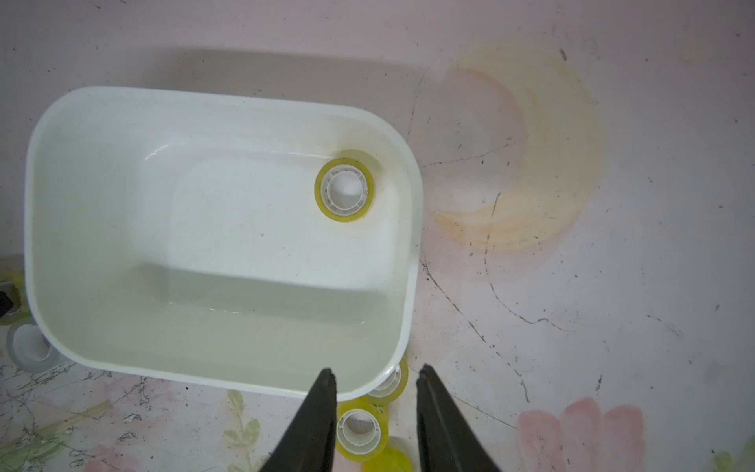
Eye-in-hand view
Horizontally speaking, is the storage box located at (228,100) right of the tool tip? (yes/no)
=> No
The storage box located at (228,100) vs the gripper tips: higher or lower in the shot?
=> Higher
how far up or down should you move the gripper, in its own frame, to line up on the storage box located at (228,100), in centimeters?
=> up 8.3
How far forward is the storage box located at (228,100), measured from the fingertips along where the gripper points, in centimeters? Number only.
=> 11.0
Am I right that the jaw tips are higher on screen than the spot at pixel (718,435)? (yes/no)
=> Yes
